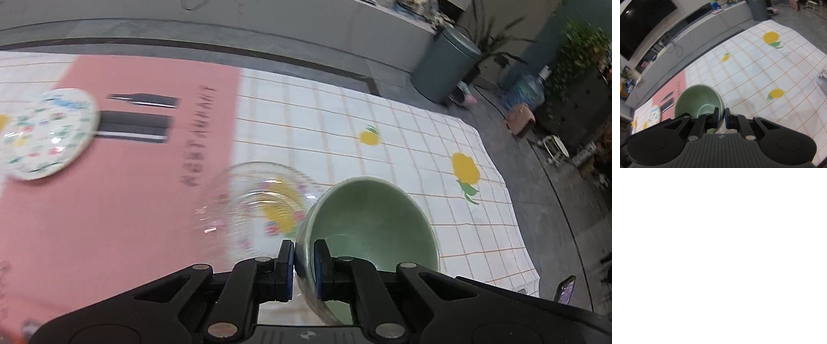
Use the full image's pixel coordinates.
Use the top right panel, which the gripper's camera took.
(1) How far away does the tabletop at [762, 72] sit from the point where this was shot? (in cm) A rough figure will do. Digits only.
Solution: 27
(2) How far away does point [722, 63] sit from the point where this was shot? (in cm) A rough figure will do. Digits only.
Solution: 36
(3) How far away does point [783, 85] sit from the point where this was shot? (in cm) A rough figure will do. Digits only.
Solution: 23
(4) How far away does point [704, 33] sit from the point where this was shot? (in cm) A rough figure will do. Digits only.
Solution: 120
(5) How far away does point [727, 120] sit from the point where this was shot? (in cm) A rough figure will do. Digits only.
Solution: 10
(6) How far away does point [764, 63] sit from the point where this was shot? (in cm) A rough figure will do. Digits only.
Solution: 29
